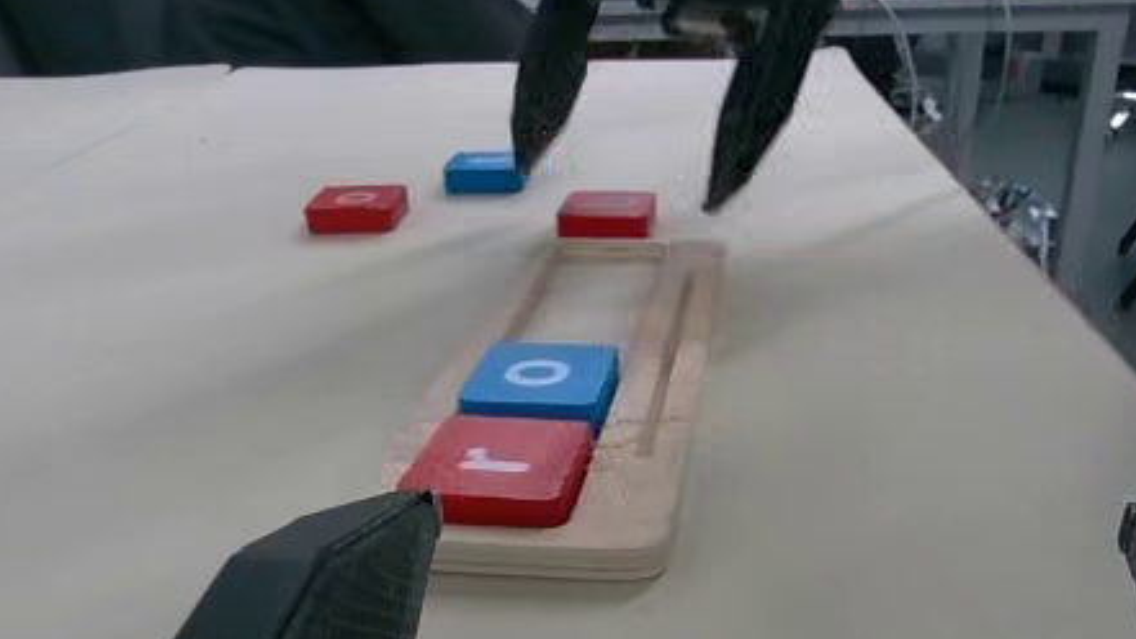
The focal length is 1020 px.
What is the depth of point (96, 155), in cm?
45.9
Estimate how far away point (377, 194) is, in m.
0.358
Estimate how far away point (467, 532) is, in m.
0.188
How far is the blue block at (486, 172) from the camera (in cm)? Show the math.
Real span ≈ 2.9 cm
Opposite edges: (444, 172), (519, 172)
Apparent span = 519 - 444 = 75 px
Distance = focal length · real span / apparent span = 1020 · 2.9 / 75 = 39.4 cm
